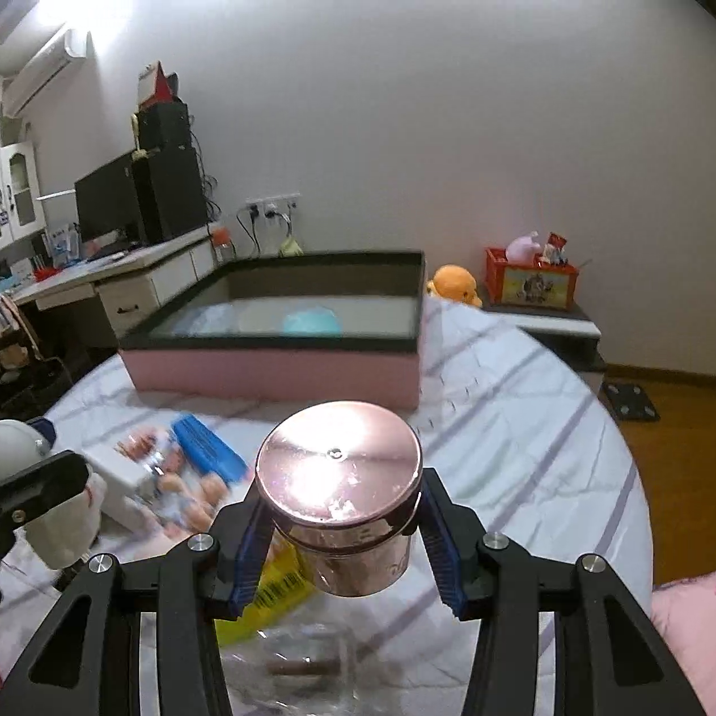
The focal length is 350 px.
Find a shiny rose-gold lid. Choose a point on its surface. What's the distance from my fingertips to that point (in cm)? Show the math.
Where the fingertips would meet: pixel (347, 485), depth ≈ 12.9 cm
Shiny rose-gold lid: pixel (340, 464), depth ≈ 8.6 cm
Forward = object depth − fingertip depth = 8.6 − 12.9 = -4.3 cm
Right of the fingertips ≈ -0.2 cm
Down from the fingertips ≈ -1.7 cm
Total distance = √(forward² + right² + down²) = √((-4.3)² + (-0.2)² + (-1.7)²) = 4.6 cm
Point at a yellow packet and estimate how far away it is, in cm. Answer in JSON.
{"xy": [284, 587], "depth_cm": 13.7}
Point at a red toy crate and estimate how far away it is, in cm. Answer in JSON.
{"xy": [542, 285], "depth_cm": 103.1}
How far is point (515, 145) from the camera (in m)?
0.932
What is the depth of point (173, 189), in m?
1.039
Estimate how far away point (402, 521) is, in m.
0.083
